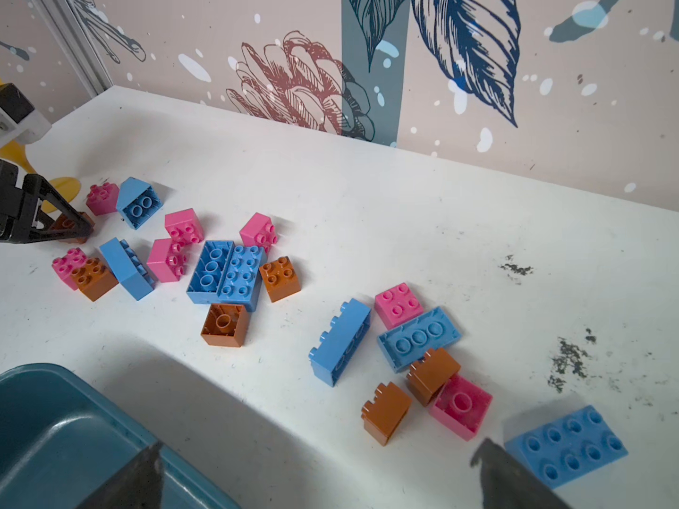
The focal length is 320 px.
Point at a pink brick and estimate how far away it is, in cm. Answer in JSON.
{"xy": [461, 406], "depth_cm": 23.6}
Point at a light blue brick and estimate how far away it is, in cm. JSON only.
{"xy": [429, 331], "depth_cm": 27.9}
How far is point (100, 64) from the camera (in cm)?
64.4
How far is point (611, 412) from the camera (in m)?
0.238
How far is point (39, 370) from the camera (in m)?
0.223
